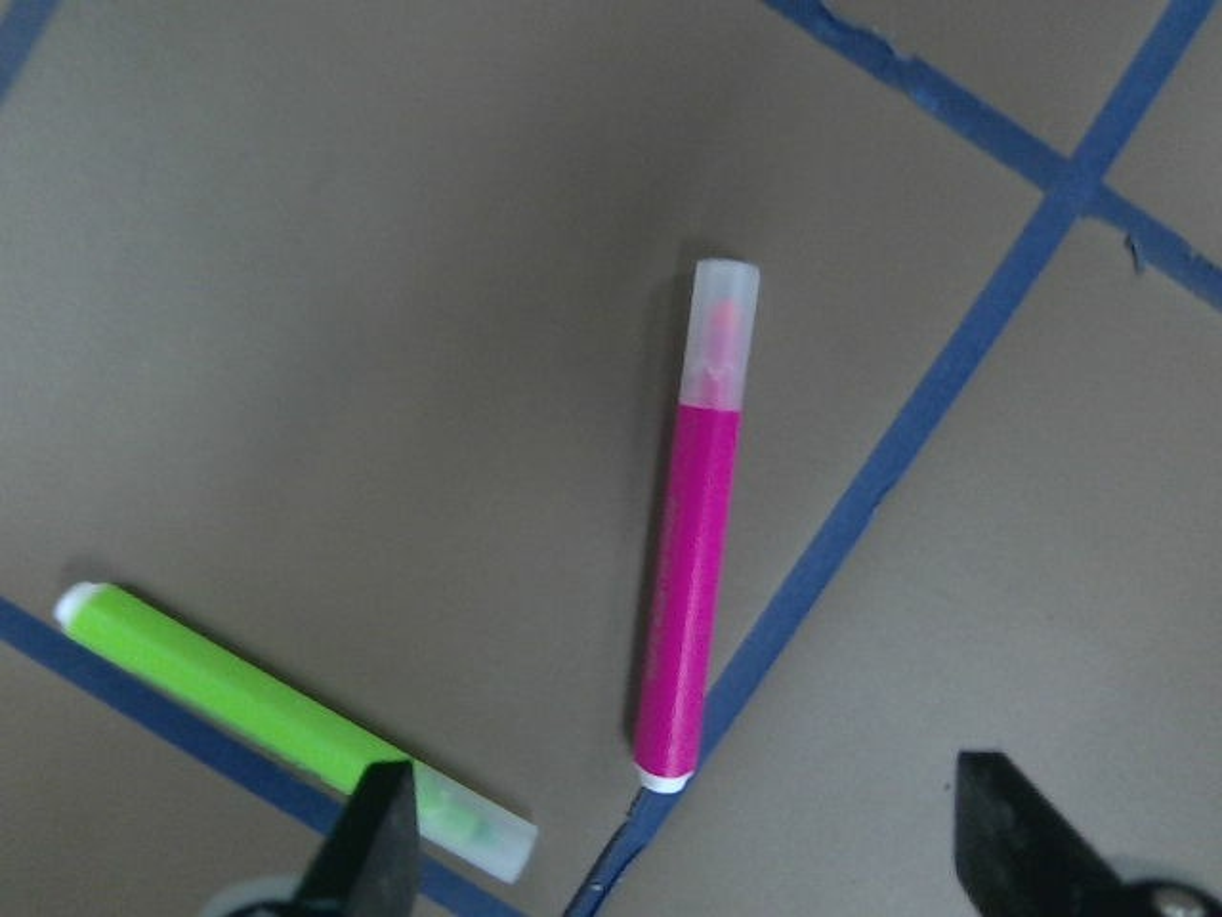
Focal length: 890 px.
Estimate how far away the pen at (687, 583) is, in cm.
21.9
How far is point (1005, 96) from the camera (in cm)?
21.7
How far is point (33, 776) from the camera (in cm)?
23.5
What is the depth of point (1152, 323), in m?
0.222
